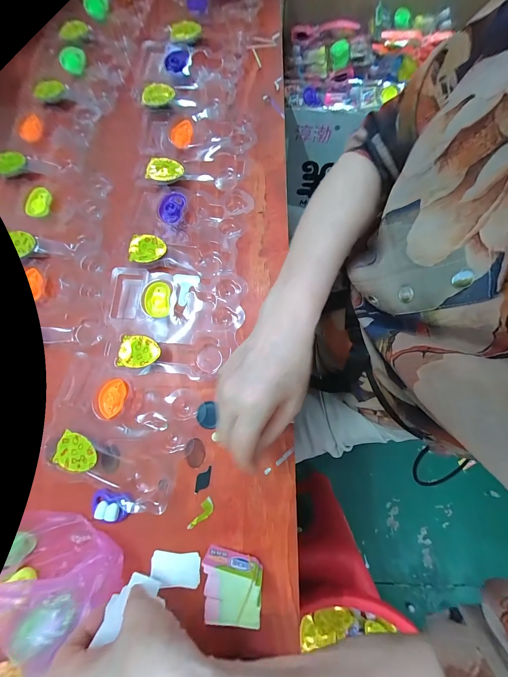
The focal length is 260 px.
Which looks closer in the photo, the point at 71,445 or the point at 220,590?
the point at 220,590

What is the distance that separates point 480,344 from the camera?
18.2 centimetres

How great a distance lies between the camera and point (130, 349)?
323 mm

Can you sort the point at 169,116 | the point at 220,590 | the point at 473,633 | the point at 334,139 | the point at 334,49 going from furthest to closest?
the point at 334,49 > the point at 334,139 > the point at 169,116 > the point at 220,590 > the point at 473,633

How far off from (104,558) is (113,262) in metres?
0.335

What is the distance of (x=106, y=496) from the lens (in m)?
0.298

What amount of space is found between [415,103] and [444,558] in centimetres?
118.2

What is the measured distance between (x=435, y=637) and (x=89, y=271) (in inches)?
19.20

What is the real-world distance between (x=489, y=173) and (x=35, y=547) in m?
0.538

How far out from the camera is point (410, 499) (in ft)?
2.903

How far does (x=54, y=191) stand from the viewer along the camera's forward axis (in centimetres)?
39.1

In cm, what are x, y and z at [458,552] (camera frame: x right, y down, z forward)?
(65.1, 67.9, 83.3)

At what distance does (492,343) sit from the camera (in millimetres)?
175

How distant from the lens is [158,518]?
295 mm

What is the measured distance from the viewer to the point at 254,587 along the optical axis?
252 mm

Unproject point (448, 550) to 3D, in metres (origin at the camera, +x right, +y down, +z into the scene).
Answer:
(0.620, 0.677, 0.835)

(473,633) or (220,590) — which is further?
(220,590)

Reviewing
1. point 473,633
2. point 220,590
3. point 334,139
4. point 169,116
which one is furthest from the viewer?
point 334,139

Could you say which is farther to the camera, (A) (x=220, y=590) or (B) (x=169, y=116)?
(B) (x=169, y=116)

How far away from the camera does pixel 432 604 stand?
0.799 metres

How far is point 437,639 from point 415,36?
94.7 cm

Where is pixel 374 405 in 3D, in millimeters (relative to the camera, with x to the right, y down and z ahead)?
(160, 89, 349)

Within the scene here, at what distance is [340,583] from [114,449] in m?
0.528
